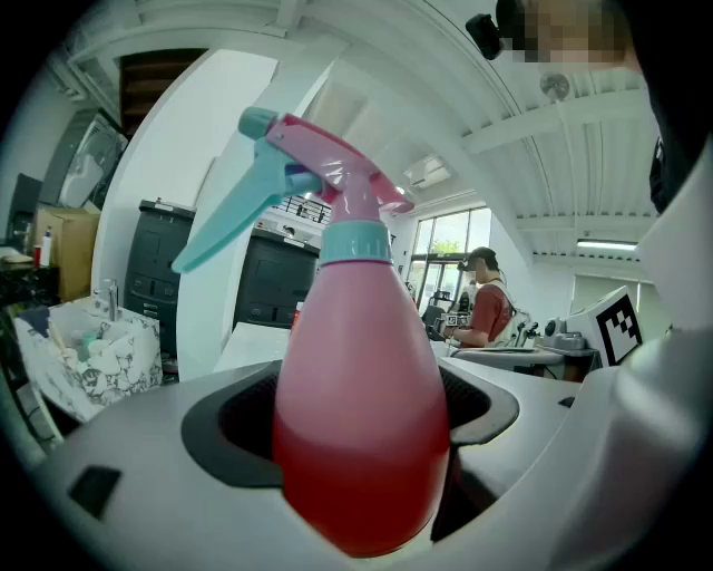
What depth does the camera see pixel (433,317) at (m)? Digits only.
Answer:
1.93
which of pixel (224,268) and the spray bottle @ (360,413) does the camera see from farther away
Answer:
pixel (224,268)
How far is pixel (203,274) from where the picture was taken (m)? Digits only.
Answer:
0.53
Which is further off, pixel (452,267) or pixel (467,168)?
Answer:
pixel (452,267)
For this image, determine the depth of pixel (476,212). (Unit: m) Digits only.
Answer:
4.60
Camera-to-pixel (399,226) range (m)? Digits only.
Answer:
7.10
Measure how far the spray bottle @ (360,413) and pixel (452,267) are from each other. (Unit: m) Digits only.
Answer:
6.14
